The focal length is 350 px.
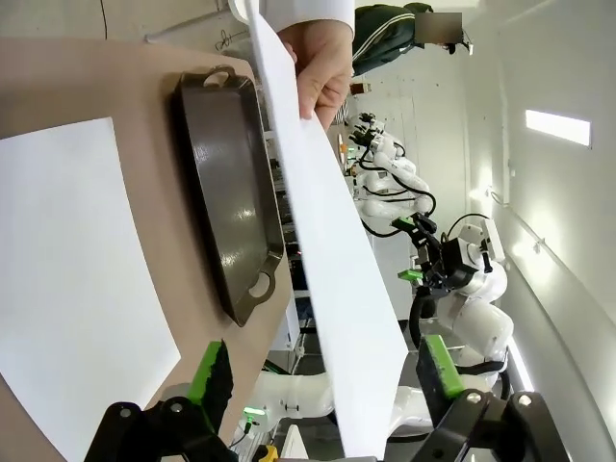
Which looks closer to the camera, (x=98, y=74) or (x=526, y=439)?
(x=526, y=439)

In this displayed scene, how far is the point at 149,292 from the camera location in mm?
360

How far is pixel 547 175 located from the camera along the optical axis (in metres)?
2.565

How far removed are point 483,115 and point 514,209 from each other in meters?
1.318

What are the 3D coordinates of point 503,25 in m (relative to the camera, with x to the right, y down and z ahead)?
(1.995, -2.286, 2.696)

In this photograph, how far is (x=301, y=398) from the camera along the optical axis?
31.10 inches

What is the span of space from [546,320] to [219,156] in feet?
10.941

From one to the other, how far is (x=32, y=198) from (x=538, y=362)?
382.1 centimetres

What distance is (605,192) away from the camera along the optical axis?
1752 mm

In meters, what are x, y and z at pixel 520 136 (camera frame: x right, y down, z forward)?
(2.107, -1.105, 2.955)

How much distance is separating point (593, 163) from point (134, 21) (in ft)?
10.010

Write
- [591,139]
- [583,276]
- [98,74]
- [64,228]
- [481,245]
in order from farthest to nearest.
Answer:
[583,276] > [591,139] > [481,245] > [98,74] > [64,228]

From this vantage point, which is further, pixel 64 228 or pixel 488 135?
pixel 488 135

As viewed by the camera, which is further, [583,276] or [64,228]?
[583,276]

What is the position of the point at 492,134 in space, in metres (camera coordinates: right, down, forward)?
(2.164, -1.333, 3.633)

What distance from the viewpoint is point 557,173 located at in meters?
2.381

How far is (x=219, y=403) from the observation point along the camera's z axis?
11.2cm

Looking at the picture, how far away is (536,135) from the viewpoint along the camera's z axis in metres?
2.635

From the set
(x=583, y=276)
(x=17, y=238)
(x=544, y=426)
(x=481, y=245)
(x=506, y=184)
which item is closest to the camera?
(x=544, y=426)

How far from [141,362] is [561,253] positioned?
3131 millimetres

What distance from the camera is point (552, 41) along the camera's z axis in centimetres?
197.4

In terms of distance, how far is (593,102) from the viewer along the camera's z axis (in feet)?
5.583

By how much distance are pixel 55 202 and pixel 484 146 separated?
14.966ft
